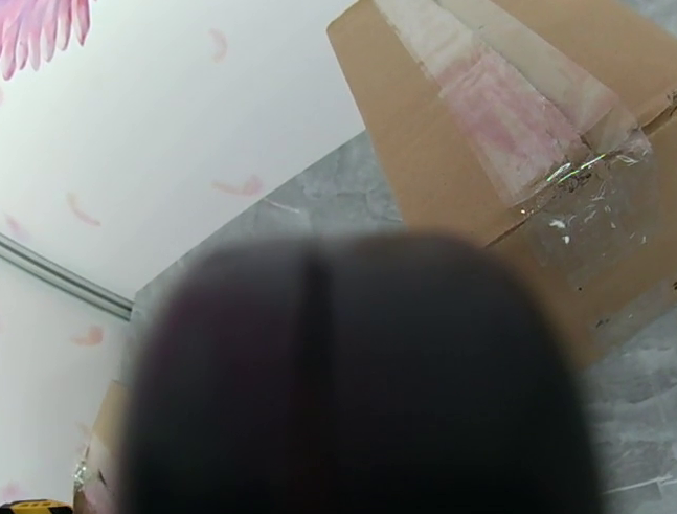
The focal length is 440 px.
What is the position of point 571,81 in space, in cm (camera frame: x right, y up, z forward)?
(7.8, 5.9, 12.3)

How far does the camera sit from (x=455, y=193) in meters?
0.140

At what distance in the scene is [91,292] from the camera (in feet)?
2.341

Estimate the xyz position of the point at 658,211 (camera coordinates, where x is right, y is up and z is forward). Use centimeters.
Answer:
(11.7, 1.7, 12.8)

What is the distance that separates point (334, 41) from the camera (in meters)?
0.262

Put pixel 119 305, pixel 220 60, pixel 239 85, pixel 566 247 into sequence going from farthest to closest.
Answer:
1. pixel 119 305
2. pixel 239 85
3. pixel 220 60
4. pixel 566 247

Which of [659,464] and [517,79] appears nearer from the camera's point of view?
[517,79]

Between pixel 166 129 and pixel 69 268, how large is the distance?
0.396 metres

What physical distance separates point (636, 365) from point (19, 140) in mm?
687

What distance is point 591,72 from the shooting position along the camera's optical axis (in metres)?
0.119

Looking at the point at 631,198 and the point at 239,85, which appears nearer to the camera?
the point at 631,198

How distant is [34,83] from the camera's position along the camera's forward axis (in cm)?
38.8

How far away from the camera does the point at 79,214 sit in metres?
0.575

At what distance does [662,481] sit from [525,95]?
21.5 cm

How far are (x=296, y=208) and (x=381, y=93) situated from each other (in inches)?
12.49

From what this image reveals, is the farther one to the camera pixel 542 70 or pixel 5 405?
pixel 5 405

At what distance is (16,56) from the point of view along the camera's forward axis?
0.352m

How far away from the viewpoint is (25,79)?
37.9 cm

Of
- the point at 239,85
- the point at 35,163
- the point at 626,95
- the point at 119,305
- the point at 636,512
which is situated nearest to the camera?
the point at 626,95

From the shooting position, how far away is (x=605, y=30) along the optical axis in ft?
0.399

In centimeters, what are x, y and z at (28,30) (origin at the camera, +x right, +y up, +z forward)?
(-34.3, 24.8, 33.2)

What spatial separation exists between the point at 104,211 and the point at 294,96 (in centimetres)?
33.9

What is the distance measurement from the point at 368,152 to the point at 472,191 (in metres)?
0.338
